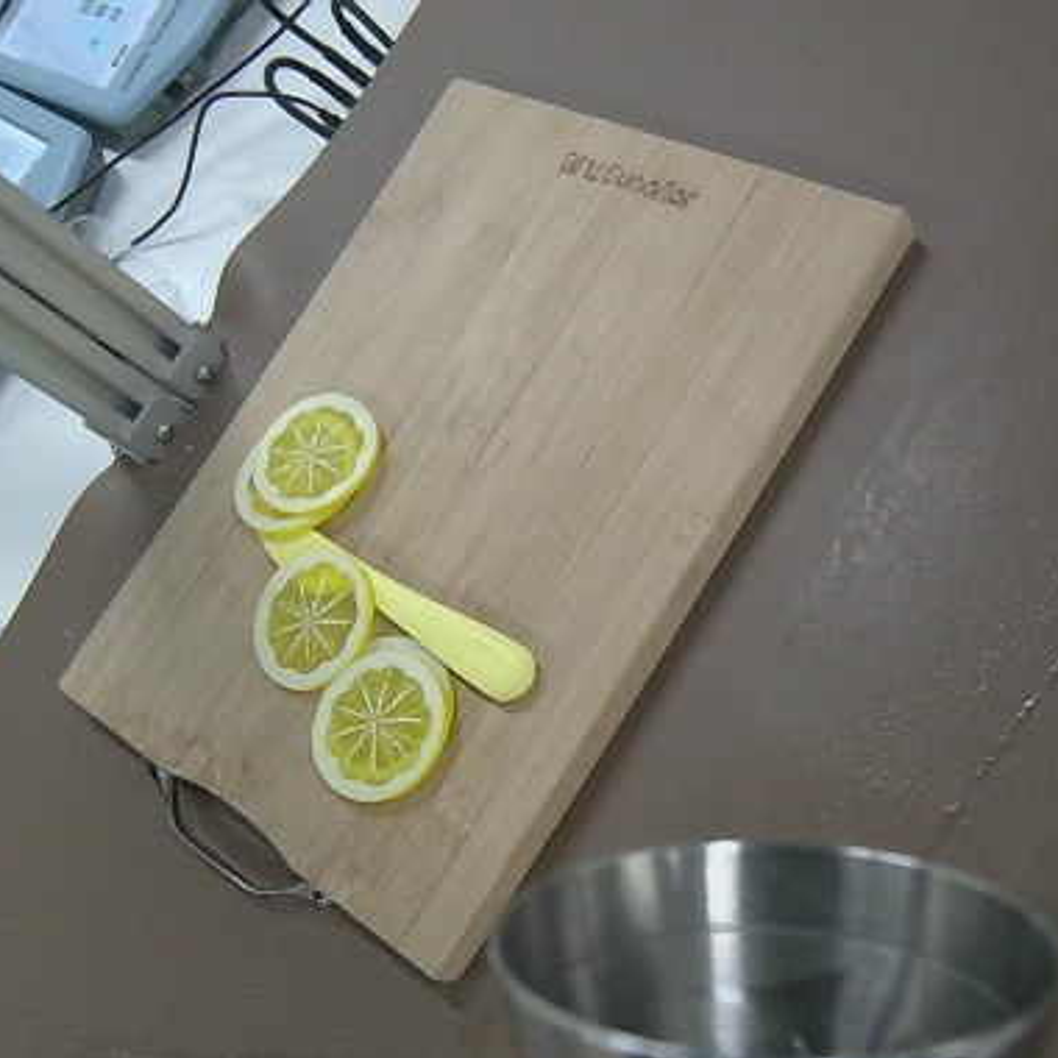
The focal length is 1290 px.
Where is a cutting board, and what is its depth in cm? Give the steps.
Pixel: (591, 321)
Edge pixels: (258, 832), (688, 145)
Size in pixels = √((688 - 258)² + (832 - 145)²) = 810 px
Actual size ≈ 32.2 cm
Distance = focal length · actual size / size in pixels = 1290 · 32.2 / 810 = 51.3 cm
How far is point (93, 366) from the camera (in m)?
0.55
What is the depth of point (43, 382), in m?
0.54
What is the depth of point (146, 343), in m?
0.57
